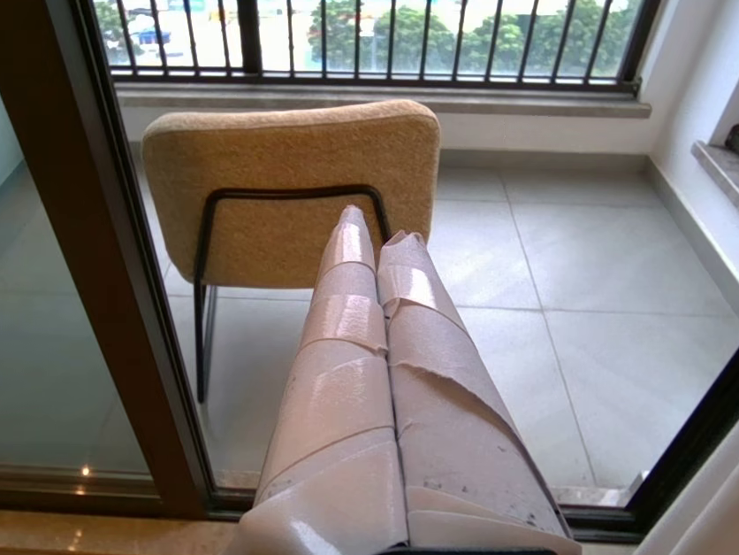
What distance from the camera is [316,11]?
2206 millimetres

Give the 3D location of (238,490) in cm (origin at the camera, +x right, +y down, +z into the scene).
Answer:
(-31.6, 51.3, 133.8)

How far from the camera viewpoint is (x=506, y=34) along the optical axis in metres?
2.236

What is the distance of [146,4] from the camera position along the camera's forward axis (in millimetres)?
2172

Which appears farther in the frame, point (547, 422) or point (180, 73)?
point (180, 73)

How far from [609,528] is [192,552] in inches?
36.40

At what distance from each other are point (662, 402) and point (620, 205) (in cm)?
91.4

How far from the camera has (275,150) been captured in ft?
3.414

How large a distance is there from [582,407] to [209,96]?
1749mm

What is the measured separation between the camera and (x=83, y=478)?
3.959 ft

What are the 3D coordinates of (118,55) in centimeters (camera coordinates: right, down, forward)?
(-101.4, -89.7, 227.6)

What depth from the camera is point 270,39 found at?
2.277 meters

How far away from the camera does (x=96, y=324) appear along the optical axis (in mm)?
842

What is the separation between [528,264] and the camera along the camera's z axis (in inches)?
79.30

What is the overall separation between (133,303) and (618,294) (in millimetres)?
1594

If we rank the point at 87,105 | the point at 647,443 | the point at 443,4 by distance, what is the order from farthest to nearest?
1. the point at 443,4
2. the point at 647,443
3. the point at 87,105

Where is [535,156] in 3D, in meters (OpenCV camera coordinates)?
(0.675, -0.494, 2.441)

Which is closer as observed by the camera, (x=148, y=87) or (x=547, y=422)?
(x=547, y=422)

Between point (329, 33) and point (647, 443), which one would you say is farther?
point (329, 33)

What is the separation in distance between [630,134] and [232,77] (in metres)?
1.613

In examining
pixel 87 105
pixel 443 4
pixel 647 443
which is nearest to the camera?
pixel 87 105

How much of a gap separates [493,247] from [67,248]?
1.565 meters

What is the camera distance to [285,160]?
3.472 ft
